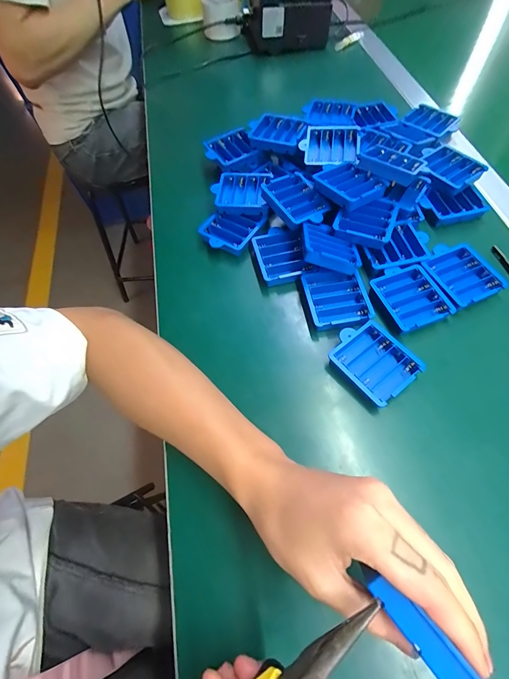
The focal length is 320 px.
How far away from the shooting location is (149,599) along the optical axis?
328 millimetres

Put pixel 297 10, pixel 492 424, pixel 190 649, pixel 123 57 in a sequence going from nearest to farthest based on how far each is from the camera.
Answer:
pixel 190 649
pixel 492 424
pixel 297 10
pixel 123 57

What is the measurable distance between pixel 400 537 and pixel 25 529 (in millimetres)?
390

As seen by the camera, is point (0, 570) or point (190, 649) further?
point (0, 570)

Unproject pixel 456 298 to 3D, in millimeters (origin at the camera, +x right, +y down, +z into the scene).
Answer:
(213, -43, 340)

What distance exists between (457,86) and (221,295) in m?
2.092

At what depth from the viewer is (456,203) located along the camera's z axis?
40.1cm

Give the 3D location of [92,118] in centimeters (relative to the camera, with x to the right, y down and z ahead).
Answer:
(-36.8, -50.3, 73.3)

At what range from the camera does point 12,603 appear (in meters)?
0.308

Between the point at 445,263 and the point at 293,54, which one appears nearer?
the point at 445,263

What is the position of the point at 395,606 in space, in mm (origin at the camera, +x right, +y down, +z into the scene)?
(70, 133, 160)

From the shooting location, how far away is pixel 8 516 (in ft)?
1.164

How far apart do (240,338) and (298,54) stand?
0.577 metres

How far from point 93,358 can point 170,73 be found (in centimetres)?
54.9

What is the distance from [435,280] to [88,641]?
20.96 inches

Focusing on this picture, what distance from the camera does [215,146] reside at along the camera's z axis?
0.442 metres

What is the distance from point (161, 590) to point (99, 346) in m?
0.258

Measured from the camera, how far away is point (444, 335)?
0.336 metres

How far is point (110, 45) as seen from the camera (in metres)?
0.586

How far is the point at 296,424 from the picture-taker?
297 mm

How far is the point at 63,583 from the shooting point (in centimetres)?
33.0

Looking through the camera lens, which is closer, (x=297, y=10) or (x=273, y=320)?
(x=273, y=320)

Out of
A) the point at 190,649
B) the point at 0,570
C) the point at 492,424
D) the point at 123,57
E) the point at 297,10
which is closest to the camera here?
the point at 190,649
